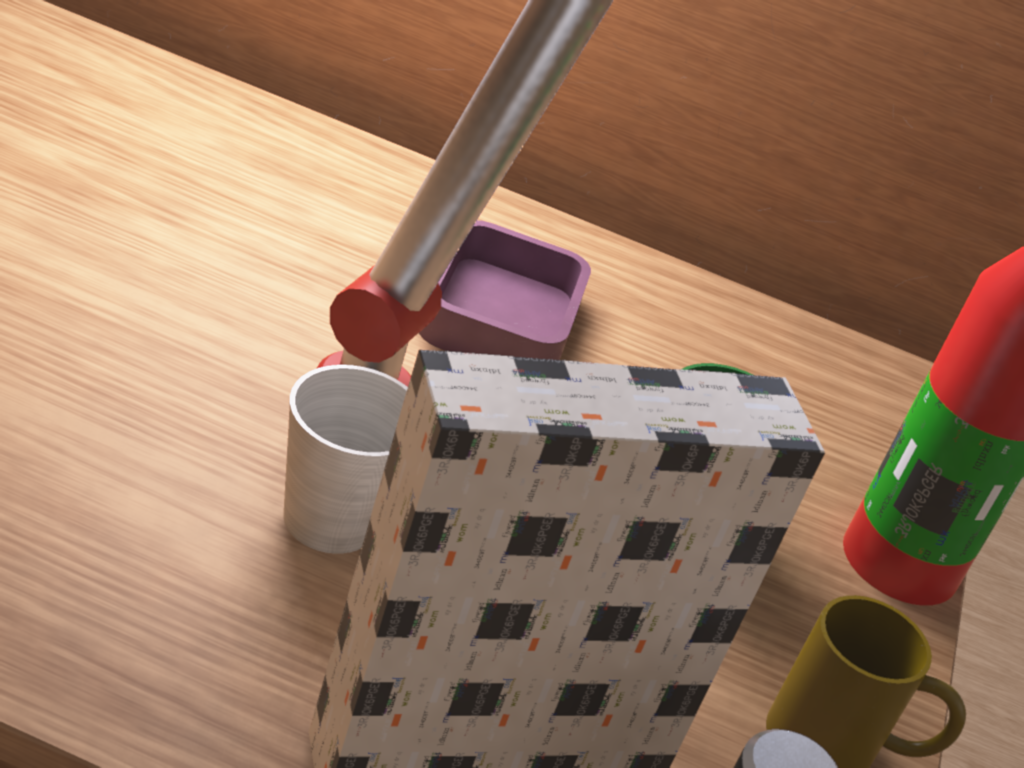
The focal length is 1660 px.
Question: The box at pixel (557, 562) vs pixel (39, 197), which is nearer the lens?
Answer: the box at pixel (557, 562)

Question: At what distance from the camera does the cup at pixel (328, 470) appear?
Answer: 39.5 inches

Question: How much depth separates the mug at pixel (856, 696) from the tray at pixel (508, 296)?
Answer: 14.4 inches

Question: Checking: how far is the tray at pixel (508, 296) from the mug at pixel (856, 696)?
Answer: 19.3 inches

